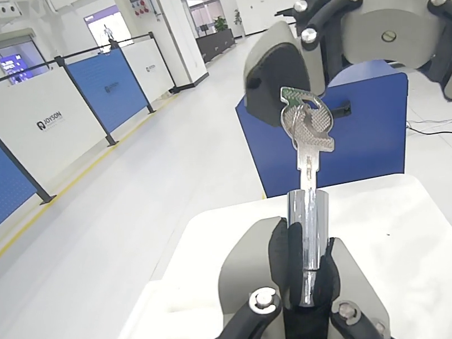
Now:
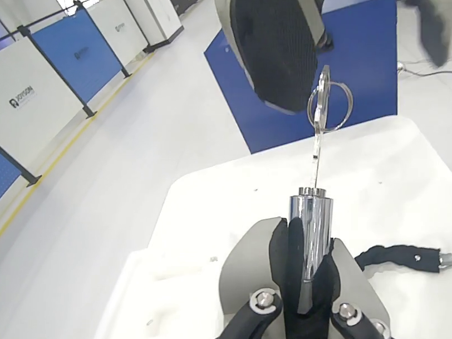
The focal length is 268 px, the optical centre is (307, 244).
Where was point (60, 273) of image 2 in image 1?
[61, 292]
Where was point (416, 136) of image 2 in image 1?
[421, 194]
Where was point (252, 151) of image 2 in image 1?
[268, 195]
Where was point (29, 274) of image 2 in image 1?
[29, 290]
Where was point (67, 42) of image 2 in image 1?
[99, 76]
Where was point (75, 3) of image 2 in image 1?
[110, 42]
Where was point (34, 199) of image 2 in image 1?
[45, 216]
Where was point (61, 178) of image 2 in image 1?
[75, 200]
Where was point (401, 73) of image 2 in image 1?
[407, 131]
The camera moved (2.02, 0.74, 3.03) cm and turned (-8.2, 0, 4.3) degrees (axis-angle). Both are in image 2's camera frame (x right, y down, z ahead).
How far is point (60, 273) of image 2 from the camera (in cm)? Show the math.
Same point in image 1: (61, 292)
Lens distortion: too large to triangulate
Estimated depth ≈ 153.4 cm
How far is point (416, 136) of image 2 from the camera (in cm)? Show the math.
Same point in image 1: (421, 194)
Lens distortion: small
Without the rotation = (421, 194) rotated by (8.2, 0, -4.3) degrees = (420, 144)
Disparity in y = 144 - 136 = 8 px, too small to triangulate
Estimated depth ≈ 53.8 cm
